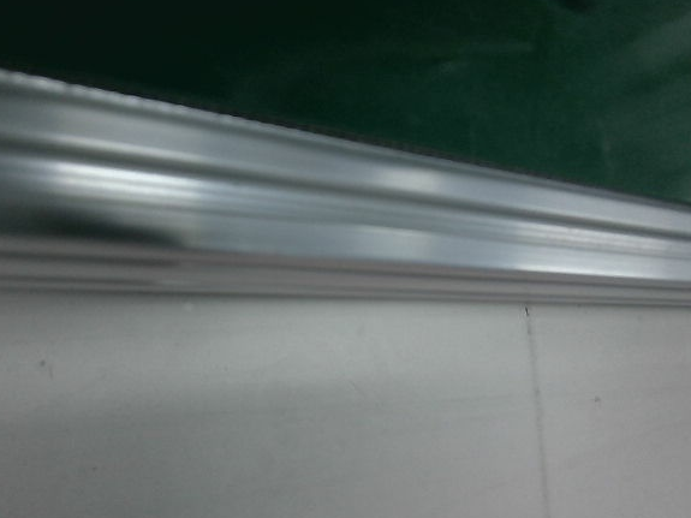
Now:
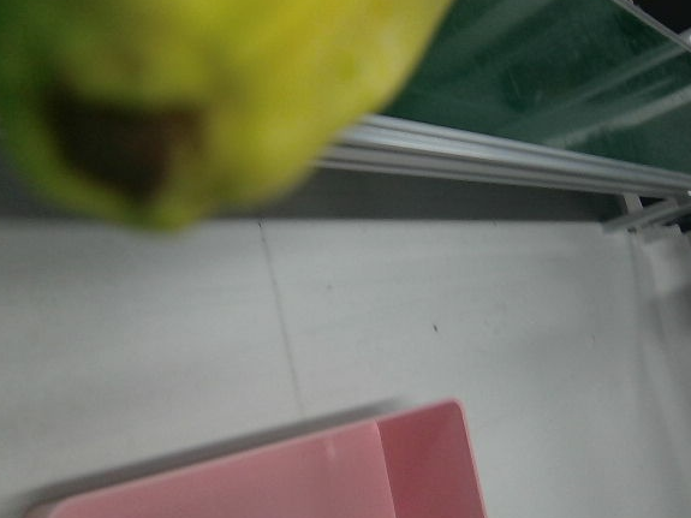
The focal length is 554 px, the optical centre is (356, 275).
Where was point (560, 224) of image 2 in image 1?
out of view
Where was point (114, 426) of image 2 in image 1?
out of view
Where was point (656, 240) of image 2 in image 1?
out of view
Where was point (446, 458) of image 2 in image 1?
out of view
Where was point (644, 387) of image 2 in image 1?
out of view
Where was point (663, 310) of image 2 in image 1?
out of view
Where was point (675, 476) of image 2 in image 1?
out of view
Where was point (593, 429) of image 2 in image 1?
out of view
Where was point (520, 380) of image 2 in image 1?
out of view
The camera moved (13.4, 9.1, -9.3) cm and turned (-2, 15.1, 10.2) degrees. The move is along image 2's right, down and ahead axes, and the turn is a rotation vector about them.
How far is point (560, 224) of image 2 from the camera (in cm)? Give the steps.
Same point in image 1: out of view, so can't triangulate
Depth by eye ≈ 95.4 cm
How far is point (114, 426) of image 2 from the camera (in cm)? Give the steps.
Same point in image 1: out of view, so can't triangulate
Depth by eye ≈ 38.8 cm
